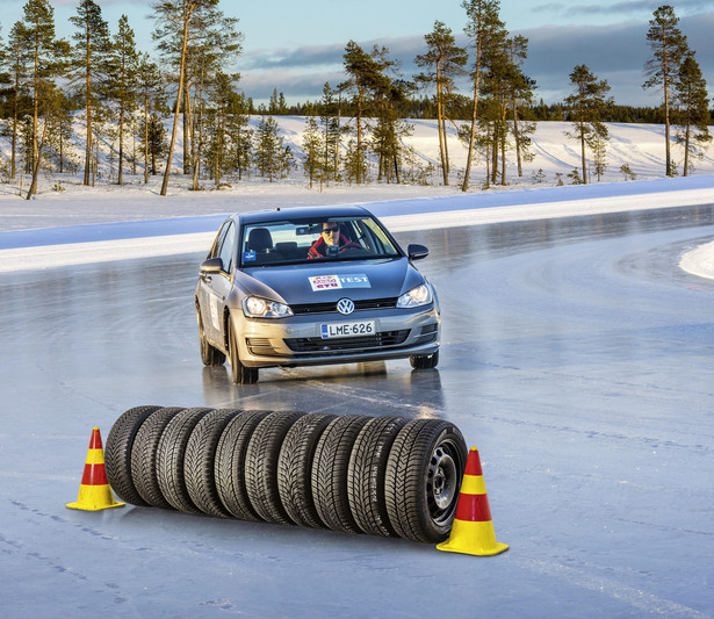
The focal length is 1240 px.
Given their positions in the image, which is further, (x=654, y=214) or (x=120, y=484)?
(x=654, y=214)

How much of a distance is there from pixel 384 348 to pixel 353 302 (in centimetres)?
49

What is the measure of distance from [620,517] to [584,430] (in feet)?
7.62

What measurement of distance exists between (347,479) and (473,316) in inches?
399

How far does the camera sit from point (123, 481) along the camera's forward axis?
6.55 m

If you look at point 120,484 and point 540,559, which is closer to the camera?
point 540,559

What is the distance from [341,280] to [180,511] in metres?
4.69

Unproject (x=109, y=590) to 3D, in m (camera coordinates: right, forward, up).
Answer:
(-1.00, 5.04, -1.14)

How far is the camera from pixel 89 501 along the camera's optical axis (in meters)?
6.50

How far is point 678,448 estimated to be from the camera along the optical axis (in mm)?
7660

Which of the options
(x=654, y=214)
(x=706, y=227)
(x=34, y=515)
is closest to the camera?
(x=34, y=515)

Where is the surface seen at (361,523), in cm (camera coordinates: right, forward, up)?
(2, 581, -100)

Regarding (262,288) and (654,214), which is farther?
(654,214)

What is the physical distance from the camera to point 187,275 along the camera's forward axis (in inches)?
906

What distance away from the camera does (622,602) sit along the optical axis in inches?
187

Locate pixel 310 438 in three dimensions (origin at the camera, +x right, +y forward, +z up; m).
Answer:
(-0.23, 6.06, -0.63)

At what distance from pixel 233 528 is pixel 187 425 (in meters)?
0.69

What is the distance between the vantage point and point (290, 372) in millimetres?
11922

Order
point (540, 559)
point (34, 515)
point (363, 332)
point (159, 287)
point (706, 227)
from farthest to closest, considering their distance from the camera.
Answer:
point (706, 227)
point (159, 287)
point (363, 332)
point (34, 515)
point (540, 559)

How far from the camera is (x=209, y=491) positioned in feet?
20.4

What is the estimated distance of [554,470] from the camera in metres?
7.14

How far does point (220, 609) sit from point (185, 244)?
90.5ft

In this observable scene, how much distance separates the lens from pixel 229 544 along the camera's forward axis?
580cm
